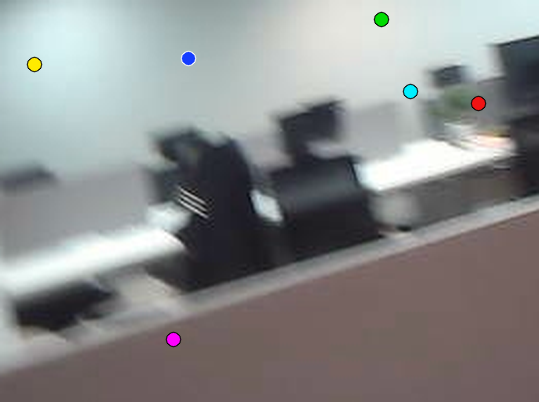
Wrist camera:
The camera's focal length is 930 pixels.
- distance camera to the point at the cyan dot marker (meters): 5.76
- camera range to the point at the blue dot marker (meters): 5.96
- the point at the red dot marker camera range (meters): 4.81
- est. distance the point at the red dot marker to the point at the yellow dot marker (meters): 2.86
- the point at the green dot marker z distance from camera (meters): 5.80
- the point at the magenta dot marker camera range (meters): 0.83
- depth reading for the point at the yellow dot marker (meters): 5.97
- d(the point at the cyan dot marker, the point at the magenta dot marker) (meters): 5.09
